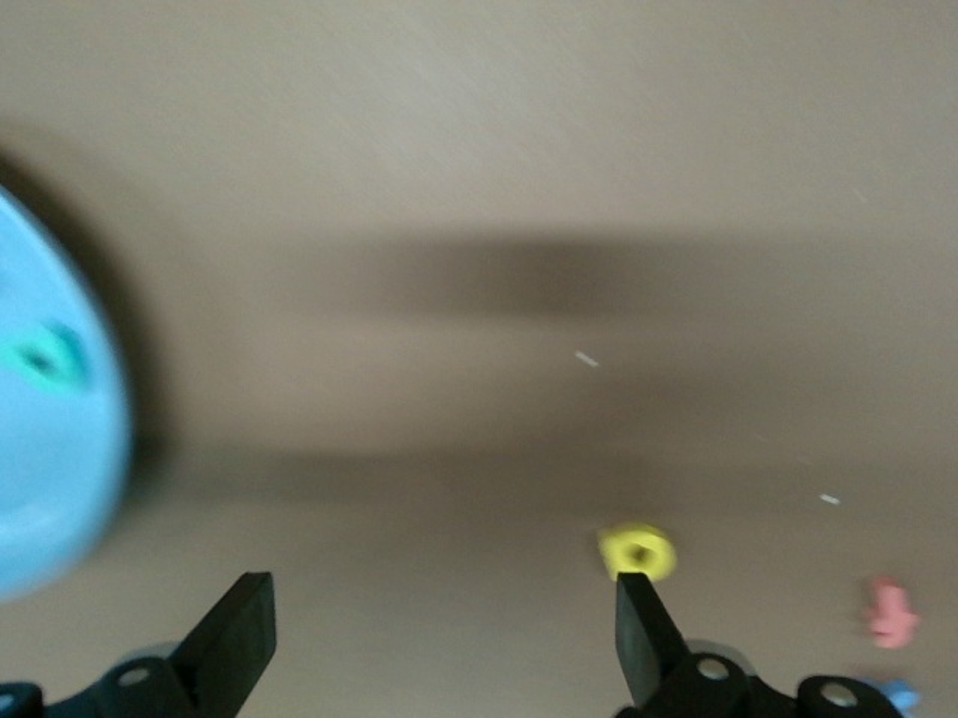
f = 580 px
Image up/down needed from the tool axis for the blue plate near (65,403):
up
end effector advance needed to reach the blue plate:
0.068 metres
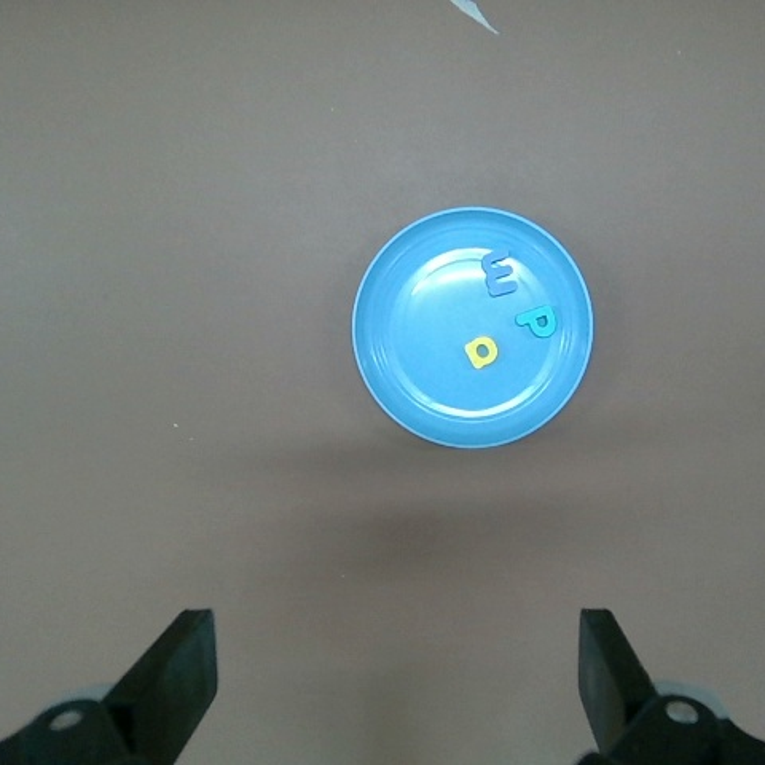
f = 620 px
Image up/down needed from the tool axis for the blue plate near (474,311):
up
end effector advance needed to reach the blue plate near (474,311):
0.369 metres
